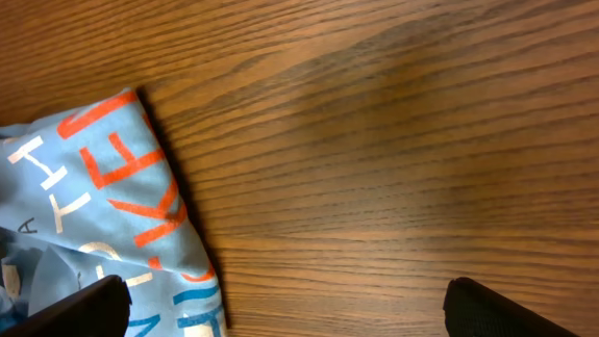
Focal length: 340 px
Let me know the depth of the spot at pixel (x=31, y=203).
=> 22.3cm, roughly.
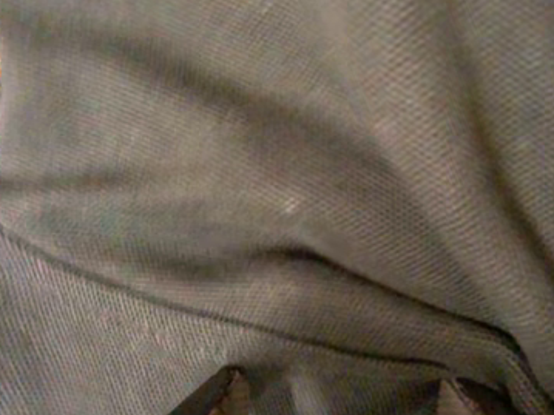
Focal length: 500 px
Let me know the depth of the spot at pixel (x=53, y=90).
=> 11.8cm, roughly.
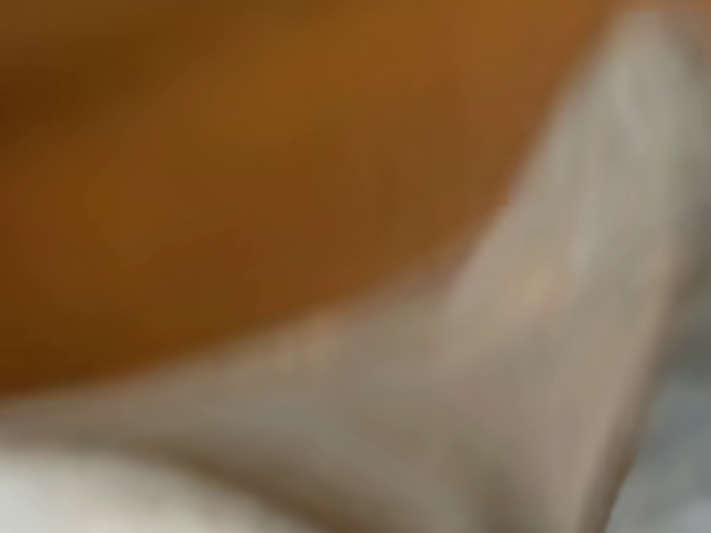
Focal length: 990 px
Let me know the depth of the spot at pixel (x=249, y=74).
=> 45.2cm, roughly.
